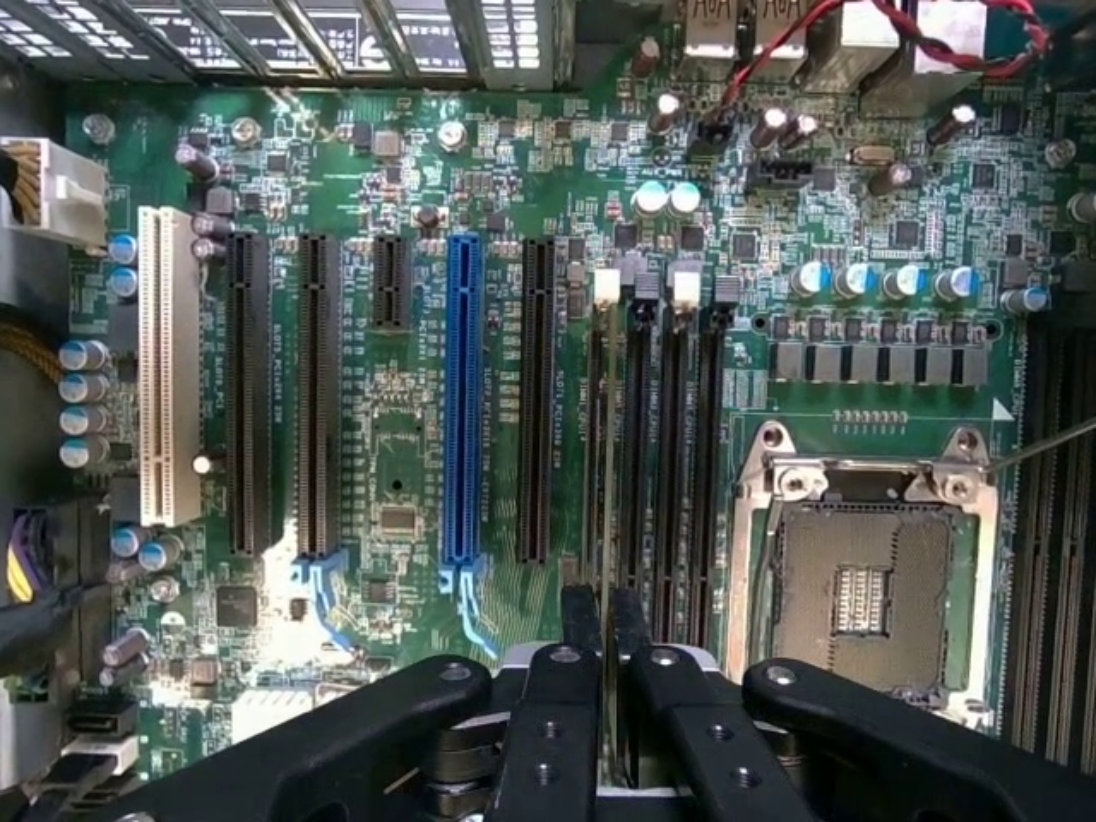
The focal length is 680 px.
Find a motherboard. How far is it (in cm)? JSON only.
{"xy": [463, 355], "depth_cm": 18.8}
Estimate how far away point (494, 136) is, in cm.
19.0
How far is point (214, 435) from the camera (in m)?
0.197
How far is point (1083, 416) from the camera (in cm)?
19.0
